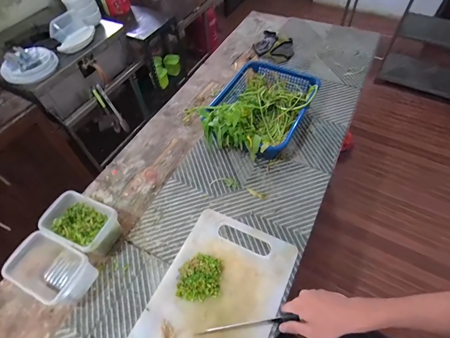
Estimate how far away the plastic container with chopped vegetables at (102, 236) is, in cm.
64.8
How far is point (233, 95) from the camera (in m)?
0.739
